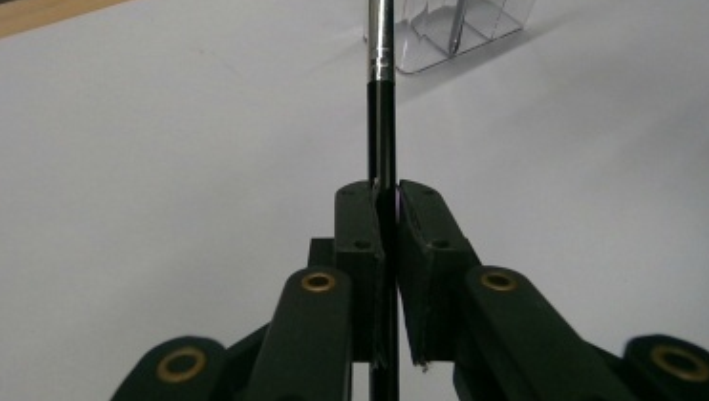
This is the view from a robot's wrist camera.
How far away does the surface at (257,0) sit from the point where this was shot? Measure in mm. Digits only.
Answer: 346
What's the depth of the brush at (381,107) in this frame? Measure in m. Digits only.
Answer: 0.093
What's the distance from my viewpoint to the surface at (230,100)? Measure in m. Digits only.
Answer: 0.277
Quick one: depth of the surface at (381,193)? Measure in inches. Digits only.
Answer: 3.6
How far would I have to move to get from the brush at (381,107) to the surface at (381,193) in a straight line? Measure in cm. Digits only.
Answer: 1.9
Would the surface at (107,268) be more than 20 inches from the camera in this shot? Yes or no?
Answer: no
